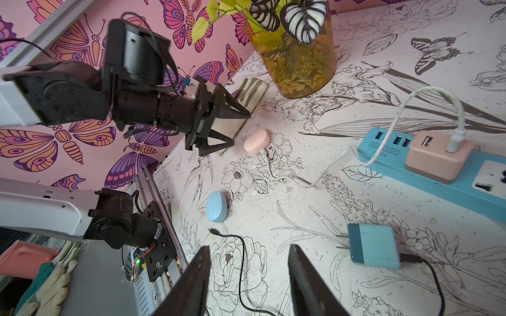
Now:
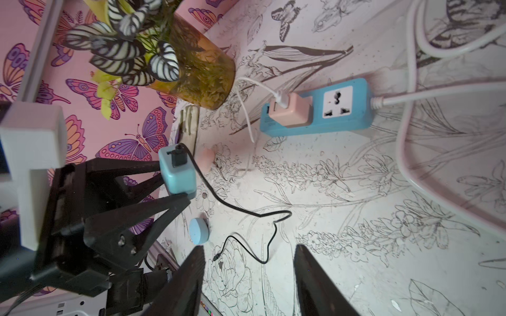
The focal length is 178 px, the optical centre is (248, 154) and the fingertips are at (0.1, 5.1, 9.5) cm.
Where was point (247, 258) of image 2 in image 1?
[269, 272]
